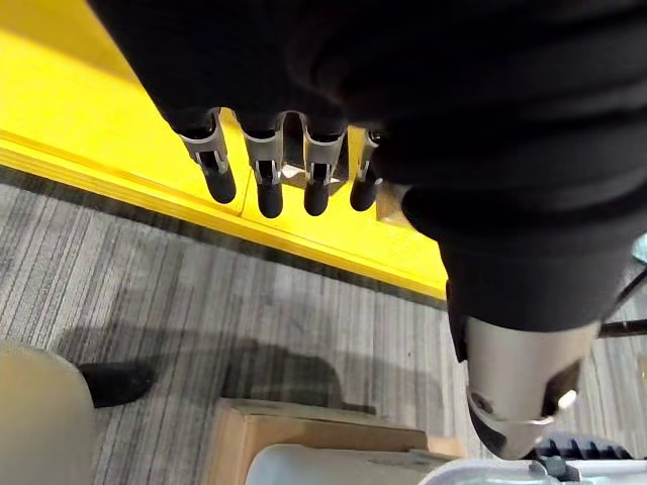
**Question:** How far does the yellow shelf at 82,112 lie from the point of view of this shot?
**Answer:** About 35.1 cm.

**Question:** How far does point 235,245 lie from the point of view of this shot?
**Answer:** About 60.6 cm.

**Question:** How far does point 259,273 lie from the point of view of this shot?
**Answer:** About 61.3 cm.

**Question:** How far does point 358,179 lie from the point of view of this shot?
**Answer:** About 16.0 cm.

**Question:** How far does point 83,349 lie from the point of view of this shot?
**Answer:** About 46.5 cm.

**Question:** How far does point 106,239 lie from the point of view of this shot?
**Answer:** About 51.5 cm.

